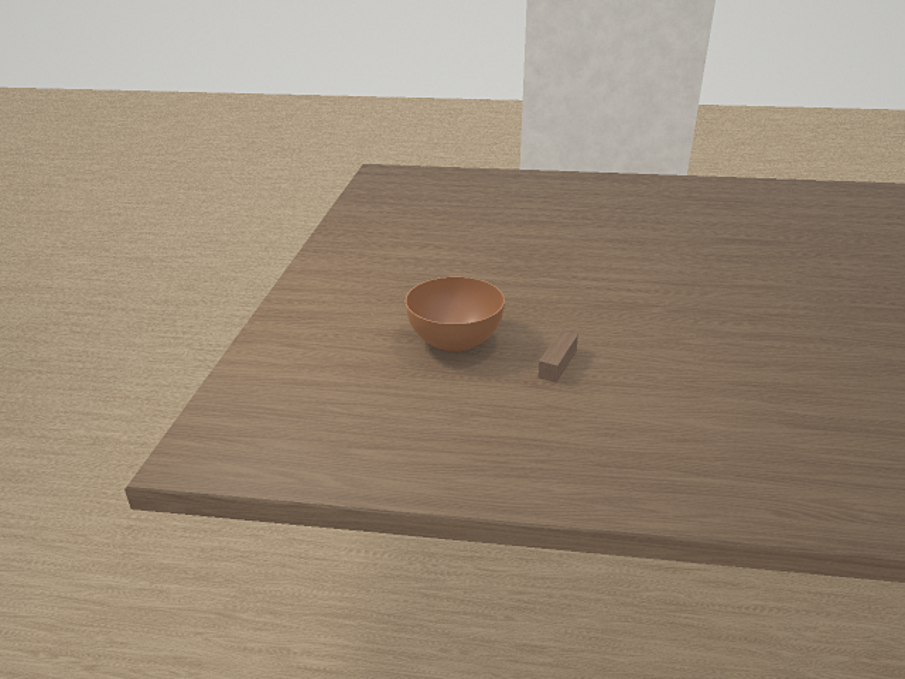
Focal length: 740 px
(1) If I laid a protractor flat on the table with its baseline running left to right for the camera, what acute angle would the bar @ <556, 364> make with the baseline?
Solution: 64°.
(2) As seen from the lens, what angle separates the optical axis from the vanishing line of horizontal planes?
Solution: 32°.
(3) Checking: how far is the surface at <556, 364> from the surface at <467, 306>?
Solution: 7 inches.
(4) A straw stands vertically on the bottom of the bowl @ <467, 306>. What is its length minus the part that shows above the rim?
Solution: 2 inches.
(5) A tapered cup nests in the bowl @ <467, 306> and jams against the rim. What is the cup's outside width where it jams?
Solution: 5 inches.
